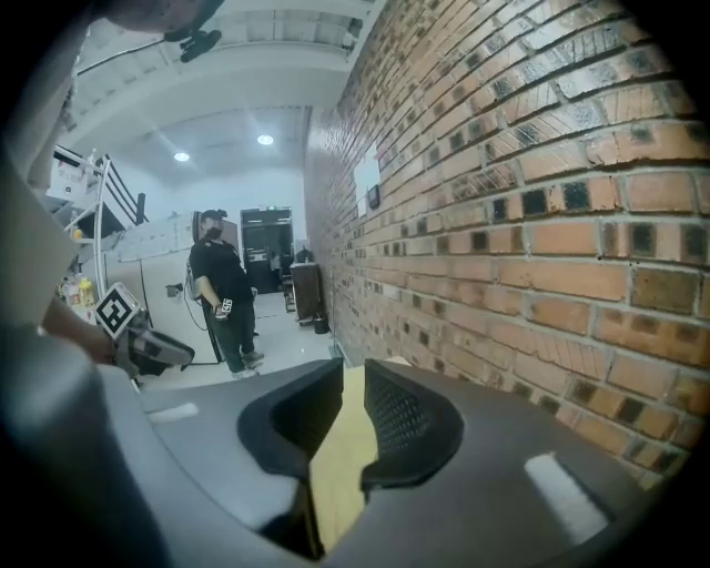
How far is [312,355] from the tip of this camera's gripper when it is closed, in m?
2.106

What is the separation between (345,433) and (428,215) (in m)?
0.614

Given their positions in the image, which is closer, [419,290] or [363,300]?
[419,290]

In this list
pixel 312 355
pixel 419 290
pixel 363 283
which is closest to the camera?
pixel 419 290

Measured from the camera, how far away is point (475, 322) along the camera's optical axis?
0.333 meters

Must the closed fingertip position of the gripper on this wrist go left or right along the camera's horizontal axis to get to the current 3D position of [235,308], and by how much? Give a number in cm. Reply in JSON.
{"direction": "left", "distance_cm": 115.1}

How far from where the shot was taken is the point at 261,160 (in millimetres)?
4151

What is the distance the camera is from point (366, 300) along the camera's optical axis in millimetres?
972

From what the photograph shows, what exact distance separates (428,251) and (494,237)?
0.198 metres

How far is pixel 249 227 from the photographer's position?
455.8cm

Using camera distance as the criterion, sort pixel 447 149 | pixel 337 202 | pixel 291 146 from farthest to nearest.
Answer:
pixel 291 146, pixel 337 202, pixel 447 149

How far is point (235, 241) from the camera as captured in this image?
223.4 cm

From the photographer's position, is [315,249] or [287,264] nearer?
[315,249]

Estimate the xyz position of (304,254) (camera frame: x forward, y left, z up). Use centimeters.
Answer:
(356.3, 113.7, 54.0)

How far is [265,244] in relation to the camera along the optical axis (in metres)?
4.817

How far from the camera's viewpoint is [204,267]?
116.4cm

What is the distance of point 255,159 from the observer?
408.7 cm

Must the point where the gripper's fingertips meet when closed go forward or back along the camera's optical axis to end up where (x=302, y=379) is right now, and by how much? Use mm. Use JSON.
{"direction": "back", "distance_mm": 38}

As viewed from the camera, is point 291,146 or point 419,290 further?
point 291,146

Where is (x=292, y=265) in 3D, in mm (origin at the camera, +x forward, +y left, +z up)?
(2639, 1049, 221)

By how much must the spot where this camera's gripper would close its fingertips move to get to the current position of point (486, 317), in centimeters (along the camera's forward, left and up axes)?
(19.9, -29.1, -3.2)

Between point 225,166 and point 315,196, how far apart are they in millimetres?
4244

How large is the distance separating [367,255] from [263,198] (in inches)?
203.96

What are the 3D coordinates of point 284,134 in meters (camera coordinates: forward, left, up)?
(3.937, 2.190, 4.418)

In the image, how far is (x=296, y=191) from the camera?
4727mm

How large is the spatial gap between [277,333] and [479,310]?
2.874 meters

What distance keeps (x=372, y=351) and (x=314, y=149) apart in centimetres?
298.4
